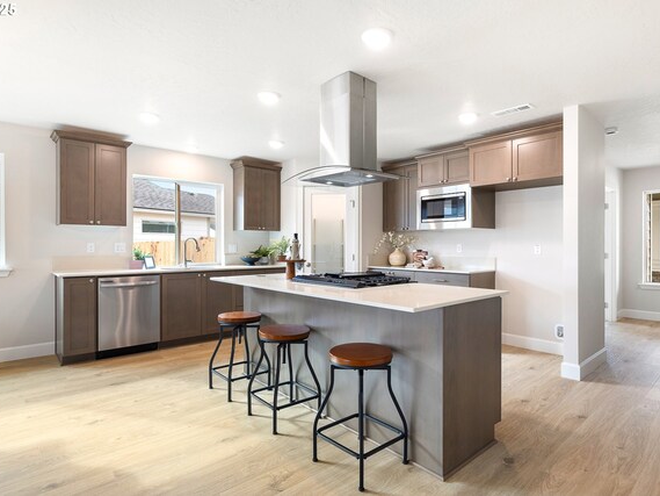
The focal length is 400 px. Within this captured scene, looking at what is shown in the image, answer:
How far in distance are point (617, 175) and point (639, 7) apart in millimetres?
5050

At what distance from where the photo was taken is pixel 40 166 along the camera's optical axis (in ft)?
14.1

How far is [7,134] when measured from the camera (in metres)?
4.11

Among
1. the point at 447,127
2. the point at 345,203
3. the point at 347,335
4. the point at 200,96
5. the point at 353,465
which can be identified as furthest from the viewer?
the point at 345,203

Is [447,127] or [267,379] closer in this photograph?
[267,379]

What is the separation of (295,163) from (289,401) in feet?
11.7

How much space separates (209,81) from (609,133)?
4093 millimetres

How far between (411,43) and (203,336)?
4016mm

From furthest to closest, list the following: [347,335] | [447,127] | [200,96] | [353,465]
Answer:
[447,127] → [200,96] → [347,335] → [353,465]

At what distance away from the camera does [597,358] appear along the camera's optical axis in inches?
152

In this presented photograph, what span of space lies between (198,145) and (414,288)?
3.56 m

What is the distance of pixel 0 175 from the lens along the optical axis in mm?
4094

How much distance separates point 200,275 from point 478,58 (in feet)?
12.5

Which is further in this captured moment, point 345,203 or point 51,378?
point 345,203

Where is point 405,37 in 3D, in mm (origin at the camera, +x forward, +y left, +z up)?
(2361, -452, 1256)

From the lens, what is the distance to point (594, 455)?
2255mm

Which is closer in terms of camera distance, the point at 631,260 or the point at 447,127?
the point at 447,127

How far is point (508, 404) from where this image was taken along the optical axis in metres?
2.96

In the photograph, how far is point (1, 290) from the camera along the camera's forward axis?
161 inches

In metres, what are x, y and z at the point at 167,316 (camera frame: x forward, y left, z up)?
(4.62, 1.88, -0.80)

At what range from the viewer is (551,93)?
318cm

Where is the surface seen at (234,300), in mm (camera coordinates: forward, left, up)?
(5185, 1240, -682)

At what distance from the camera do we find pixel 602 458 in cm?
223
